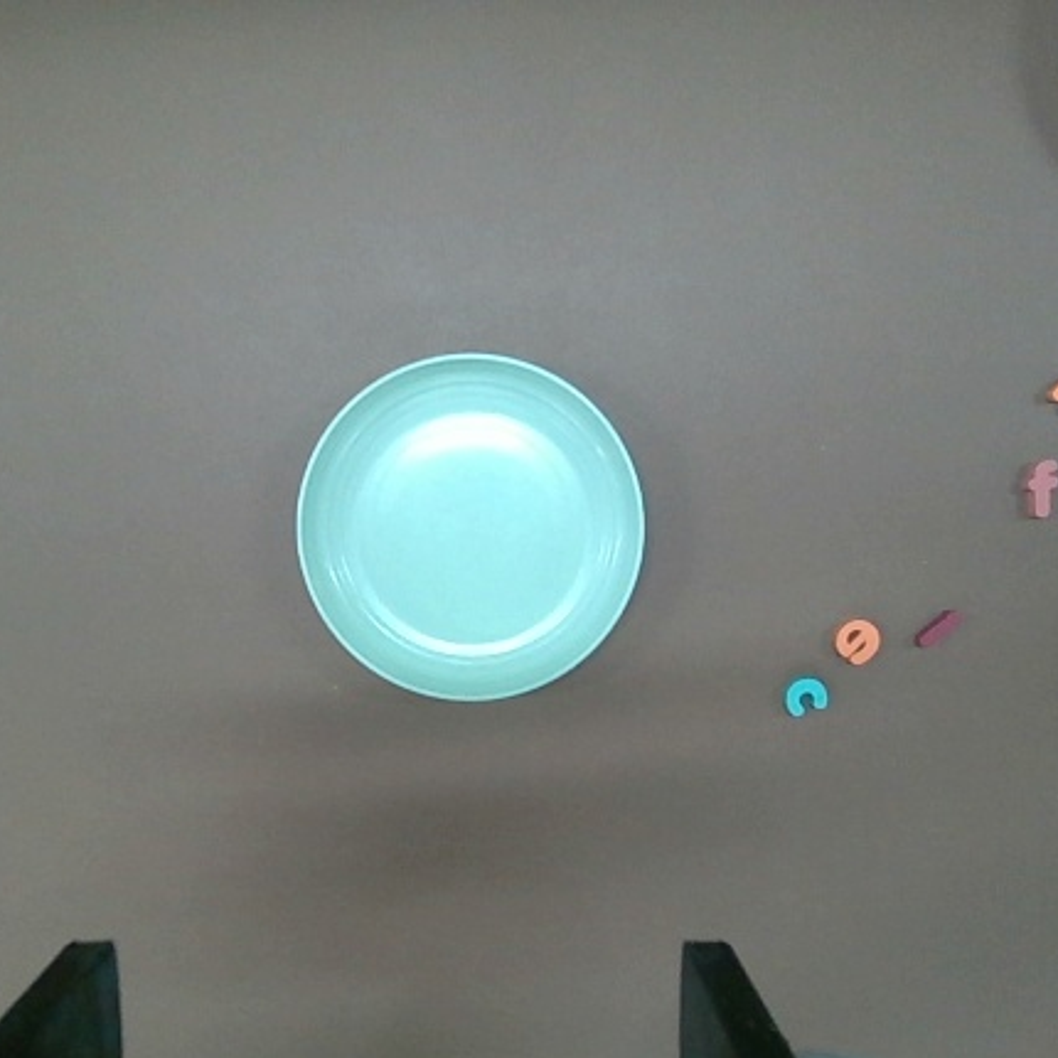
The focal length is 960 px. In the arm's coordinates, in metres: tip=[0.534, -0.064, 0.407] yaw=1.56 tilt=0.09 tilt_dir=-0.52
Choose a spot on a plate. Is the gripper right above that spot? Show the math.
Plate: pixel (468, 505)
Spot straight below the gripper: (474, 593)
Offset right in the image ≈ -0.003 m
Offset up in the image ≈ 0.052 m
Image right, in the arm's axes = (cos(yaw), sin(yaw)) = (cos(1.56), sin(1.56)) = (0.011, 1.000)
Image up, in the arm's axes = (-sin(yaw), cos(yaw)) = (-1.000, 0.011)
Move = offset right × image right + offset up × image up = -0.003 × (0.011, 1.000) + 0.052 × (-1.000, 0.011) = (-0.052, -0.002) m
Target = tip + move = (0.534, -0.064) + (-0.052, -0.002) = (0.482, -0.066) m
Distance to move = √((-0.052)² + (-0.002)²) = 0.052 m
Lined up (within 0.02 m)? 0.052 ≥ 0.02, so no
